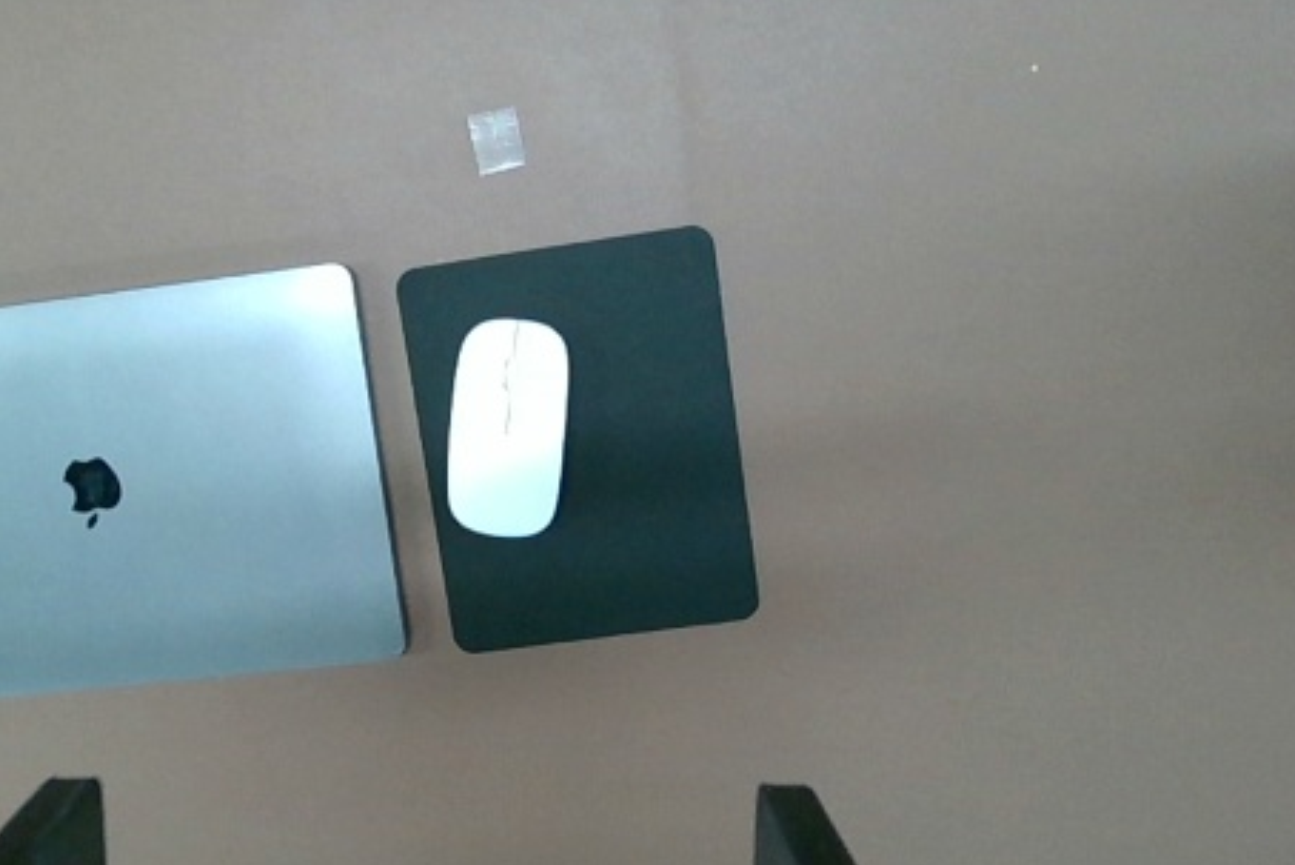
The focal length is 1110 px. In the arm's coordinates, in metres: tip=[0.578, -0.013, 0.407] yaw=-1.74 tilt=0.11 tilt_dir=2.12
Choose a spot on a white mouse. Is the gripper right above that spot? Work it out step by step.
White mouse: at (509, 406)
Where the gripper would land: (545, 389)
Gap right in the picture: about -0.018 m
Gap up in the picture: about -0.007 m
Picture right, in the arm's axes = (cos(yaw), sin(yaw)) = (cos(-1.74), sin(-1.74)) = (-0.168, -0.986)
Picture up, in the arm's axes = (-sin(yaw), cos(yaw)) = (0.986, -0.168)
Move = gap right * picture right + gap up * picture up = -0.018 * (-0.168, -0.986) + (-0.007) * (0.986, -0.168) = (-0.004, 0.019) m
New position = tip + move = (0.578, -0.013) + (-0.004, 0.019) = (0.574, 0.006) m
Length of the move = sqrt((-0.004)^2 + 0.019^2) = 0.019 m
Lined up (within 0.02 m)? 0.019 < 0.02, so yes
